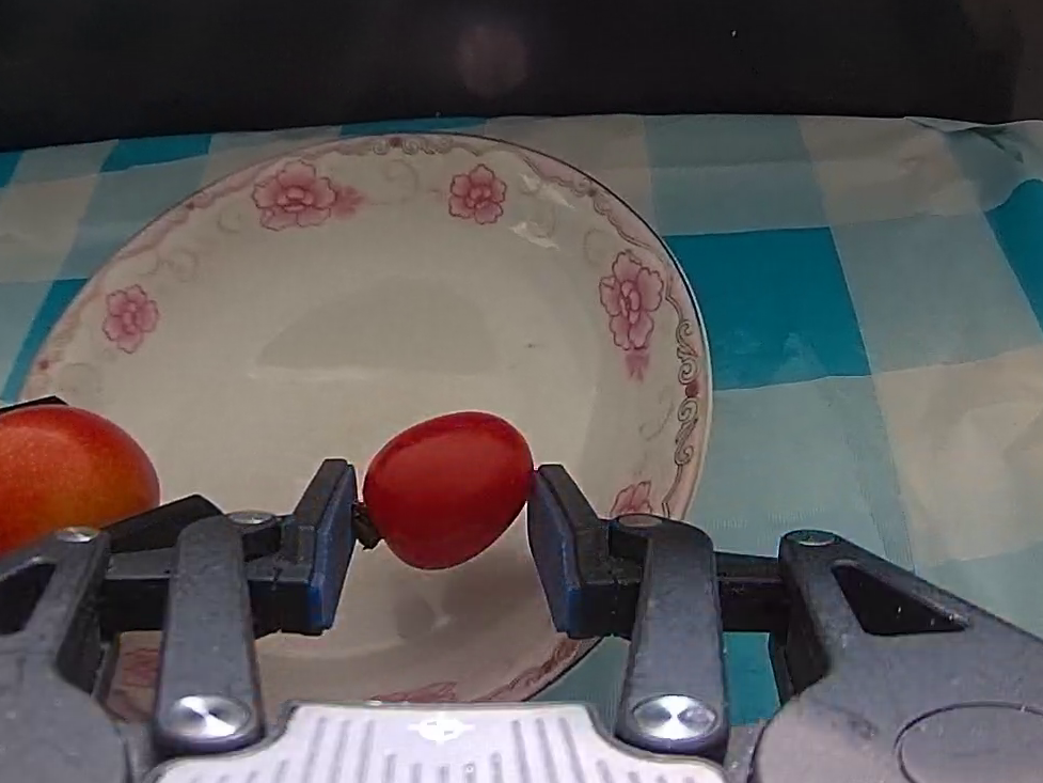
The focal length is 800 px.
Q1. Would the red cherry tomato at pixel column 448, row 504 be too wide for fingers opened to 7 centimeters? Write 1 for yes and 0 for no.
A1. 0

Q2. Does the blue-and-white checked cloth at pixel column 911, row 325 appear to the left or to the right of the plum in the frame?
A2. right

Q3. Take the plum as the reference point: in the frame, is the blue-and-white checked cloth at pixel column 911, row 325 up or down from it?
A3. up

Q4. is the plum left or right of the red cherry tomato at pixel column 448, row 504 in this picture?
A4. left

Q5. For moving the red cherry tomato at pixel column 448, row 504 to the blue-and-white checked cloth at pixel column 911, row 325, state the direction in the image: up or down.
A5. up

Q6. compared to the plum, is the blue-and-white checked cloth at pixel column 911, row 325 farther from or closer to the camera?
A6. farther

